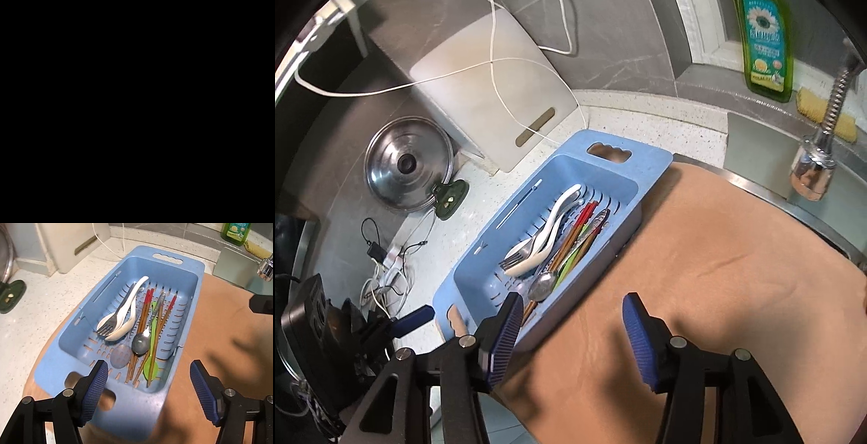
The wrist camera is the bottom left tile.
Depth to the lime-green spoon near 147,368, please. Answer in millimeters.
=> Its depth is about 256mm.
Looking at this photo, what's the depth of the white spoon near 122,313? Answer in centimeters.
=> The camera is 30.5cm from the white spoon near 122,313.
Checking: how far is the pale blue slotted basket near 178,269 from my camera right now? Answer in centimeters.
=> Around 30.1cm.
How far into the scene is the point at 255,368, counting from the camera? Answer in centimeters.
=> Depth: 24.8cm.
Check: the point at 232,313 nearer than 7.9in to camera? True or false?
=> false
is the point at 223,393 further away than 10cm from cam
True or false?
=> false
